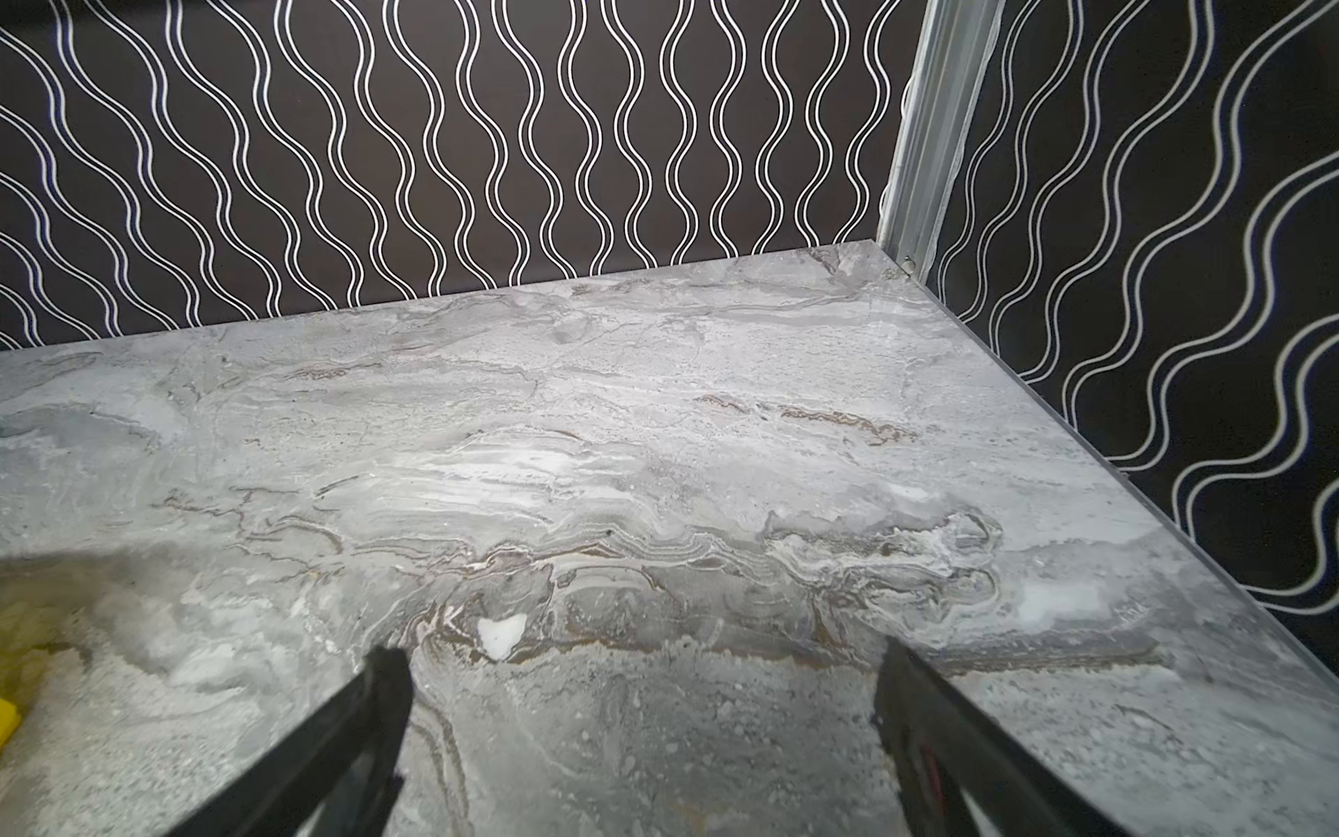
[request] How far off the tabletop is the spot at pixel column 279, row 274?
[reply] It's 1.9 cm up.
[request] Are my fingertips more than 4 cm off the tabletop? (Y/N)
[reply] Y.
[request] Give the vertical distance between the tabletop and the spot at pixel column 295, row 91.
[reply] It's 15.1 cm up.
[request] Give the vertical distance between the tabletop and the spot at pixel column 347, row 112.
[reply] It's 13.4 cm up.
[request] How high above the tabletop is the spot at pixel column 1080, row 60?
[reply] It's 13.1 cm up.
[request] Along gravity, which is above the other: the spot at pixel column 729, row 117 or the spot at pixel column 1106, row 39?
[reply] It's the spot at pixel column 1106, row 39.
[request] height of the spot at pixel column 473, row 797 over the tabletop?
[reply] It's 0.0 cm up.
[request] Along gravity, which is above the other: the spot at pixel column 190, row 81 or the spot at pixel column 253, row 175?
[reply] It's the spot at pixel column 190, row 81.
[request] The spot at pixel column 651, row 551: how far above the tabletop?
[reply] It's 0.0 cm up.
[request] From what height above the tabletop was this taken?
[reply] The camera is at 19.2 cm.
